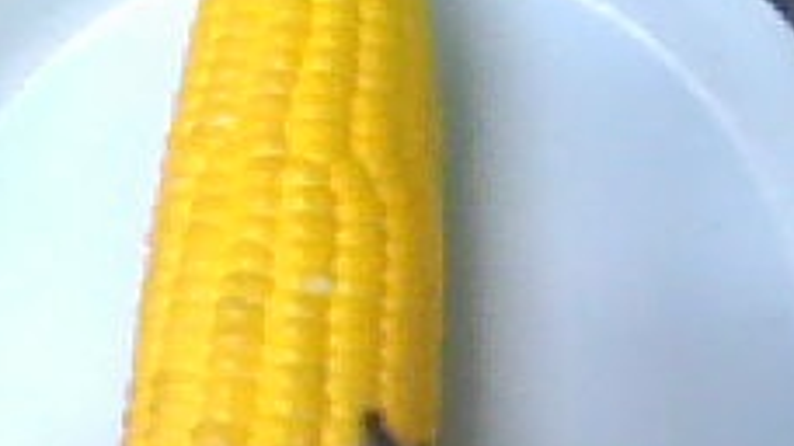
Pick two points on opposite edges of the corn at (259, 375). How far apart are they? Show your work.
Actual size: about 4.4 cm
Edges: (137, 366), (435, 389)
Size in pixels = sqrt((435 - 137)^2 + (389 - 366)^2) = 299 px
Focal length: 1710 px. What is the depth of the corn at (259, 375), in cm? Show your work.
Depth = focal length * actual size / size in pixels = 1710 * 4.4 / 299 = 25.2 cm
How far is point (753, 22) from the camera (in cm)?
26.6
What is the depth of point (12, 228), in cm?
30.2
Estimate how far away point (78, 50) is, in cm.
30.6
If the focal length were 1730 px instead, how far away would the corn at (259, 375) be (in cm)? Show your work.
Depth = focal length * actual size / size in pixels = 1730 * 4.4 / 299 = 25.5 cm
